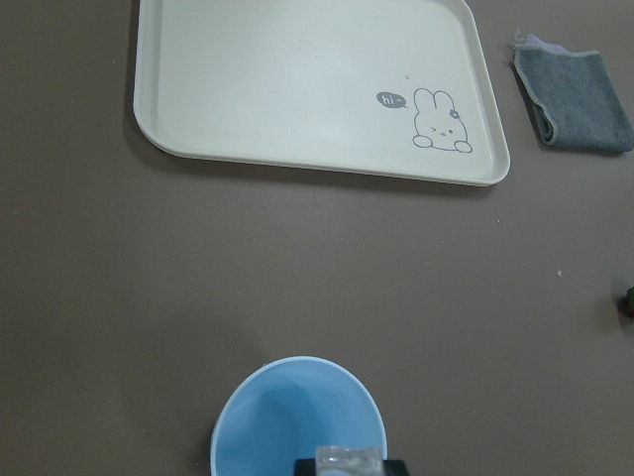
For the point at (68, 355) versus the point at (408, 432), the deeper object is the point at (408, 432).
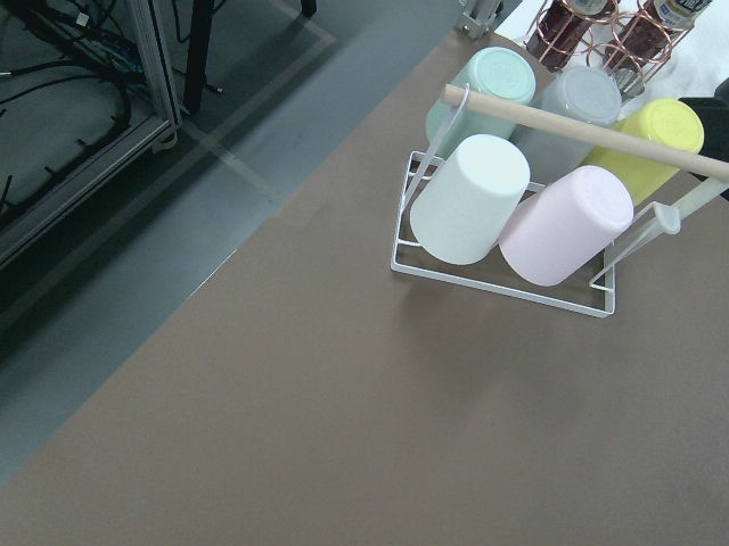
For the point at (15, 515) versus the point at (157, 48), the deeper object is the point at (157, 48).
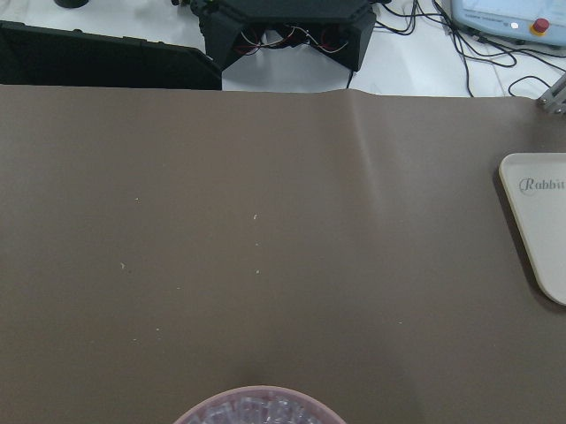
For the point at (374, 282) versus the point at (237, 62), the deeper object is the point at (237, 62).
